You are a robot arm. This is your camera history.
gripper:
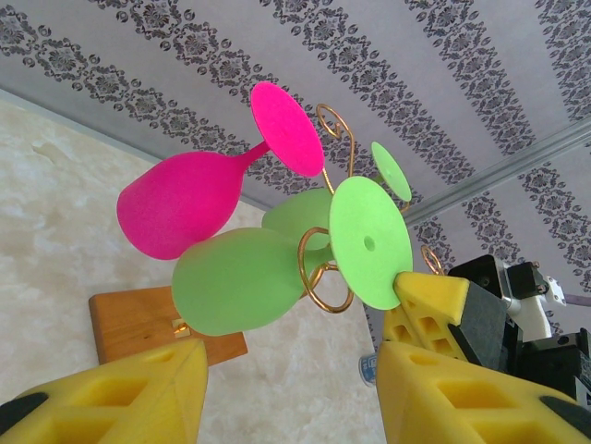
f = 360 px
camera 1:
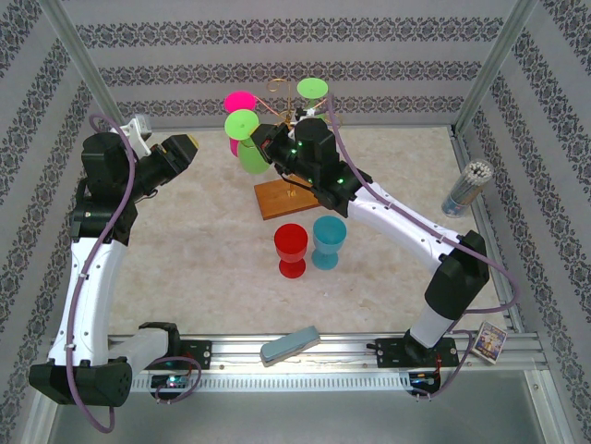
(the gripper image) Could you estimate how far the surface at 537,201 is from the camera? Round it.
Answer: Roughly 0.79 meters
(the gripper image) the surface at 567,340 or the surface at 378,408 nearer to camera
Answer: The surface at 567,340
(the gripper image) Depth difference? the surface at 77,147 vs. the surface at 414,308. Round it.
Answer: Roughly 0.33 meters
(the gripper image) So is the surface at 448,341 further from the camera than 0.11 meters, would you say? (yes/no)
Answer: Yes
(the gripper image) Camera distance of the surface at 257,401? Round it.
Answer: Roughly 0.55 meters
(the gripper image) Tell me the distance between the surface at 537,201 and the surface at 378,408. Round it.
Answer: Roughly 0.57 meters
